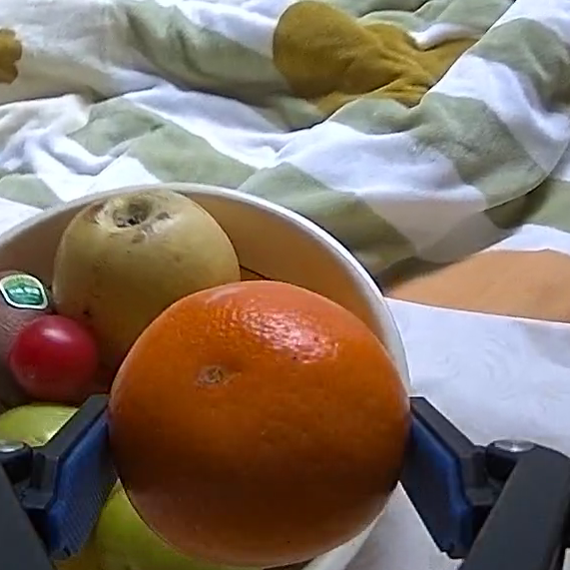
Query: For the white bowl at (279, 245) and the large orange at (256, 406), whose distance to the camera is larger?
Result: the white bowl
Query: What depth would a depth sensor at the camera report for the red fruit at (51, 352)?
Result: around 245 mm
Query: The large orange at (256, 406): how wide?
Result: around 50 mm
